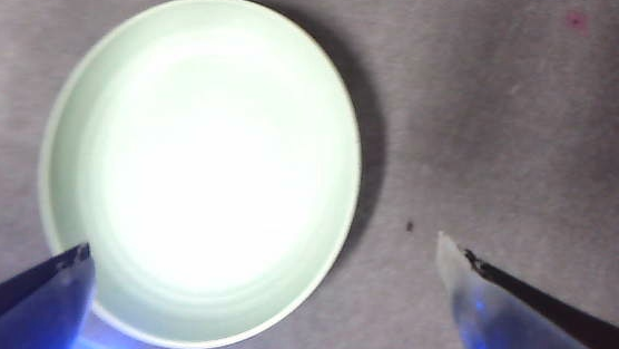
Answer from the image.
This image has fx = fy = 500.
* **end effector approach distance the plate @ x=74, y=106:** 192 millimeters
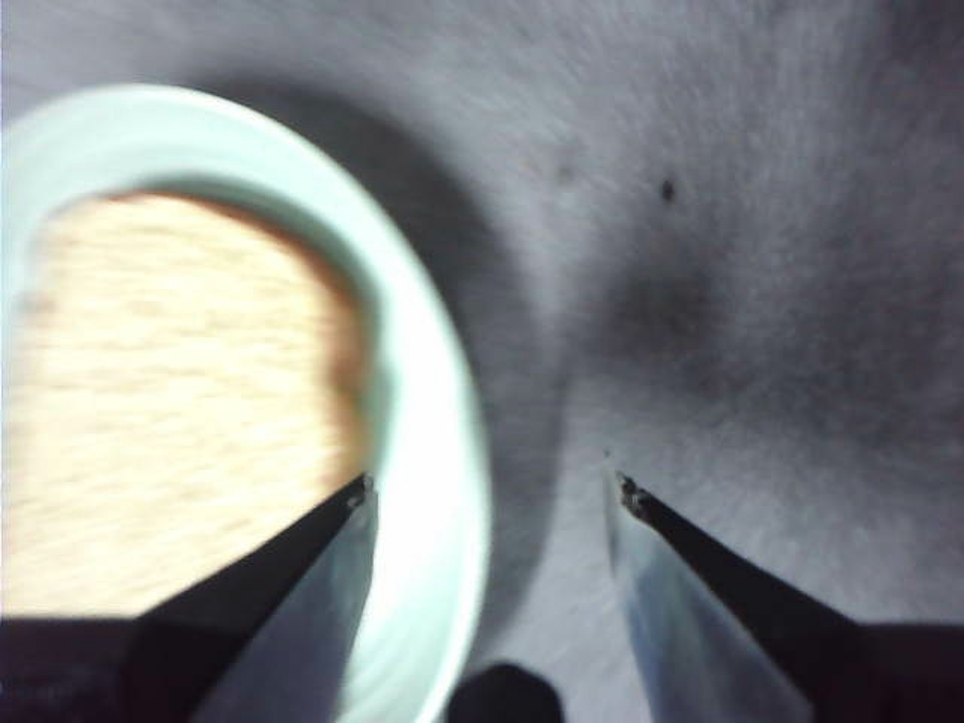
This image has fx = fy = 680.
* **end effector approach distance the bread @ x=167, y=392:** 50 millimeters
